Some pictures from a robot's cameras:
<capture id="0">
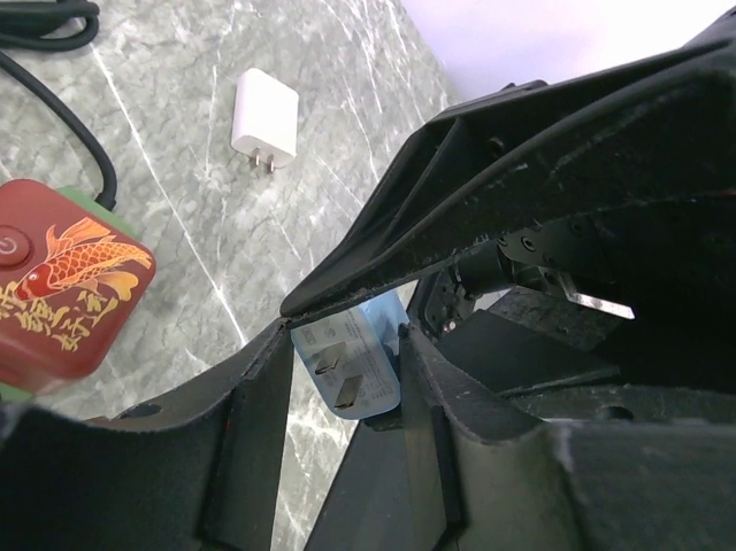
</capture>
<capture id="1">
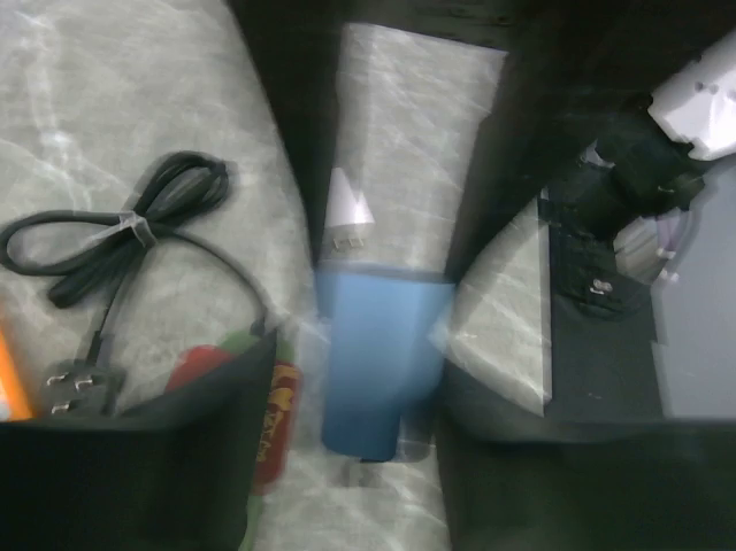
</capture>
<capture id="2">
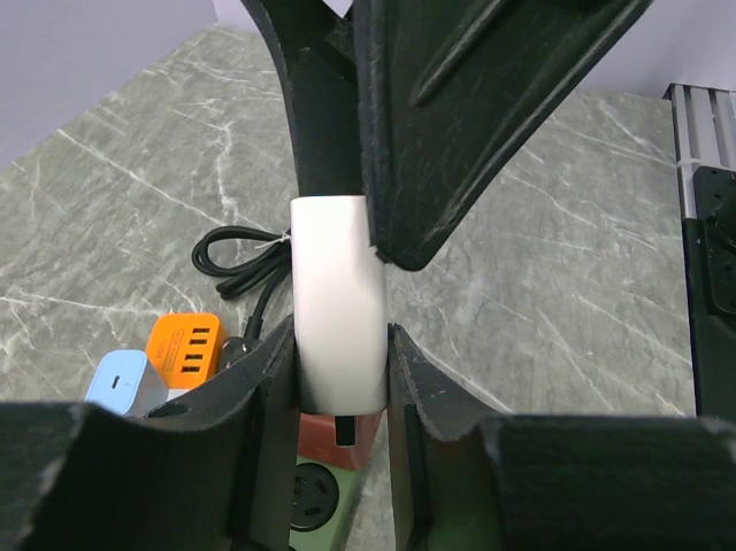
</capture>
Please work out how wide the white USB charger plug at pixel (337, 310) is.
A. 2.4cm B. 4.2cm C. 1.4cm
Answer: A. 2.4cm
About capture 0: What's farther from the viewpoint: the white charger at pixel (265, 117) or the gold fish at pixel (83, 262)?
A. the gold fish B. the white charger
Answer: B. the white charger
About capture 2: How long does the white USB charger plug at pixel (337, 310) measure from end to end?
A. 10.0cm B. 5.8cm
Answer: B. 5.8cm
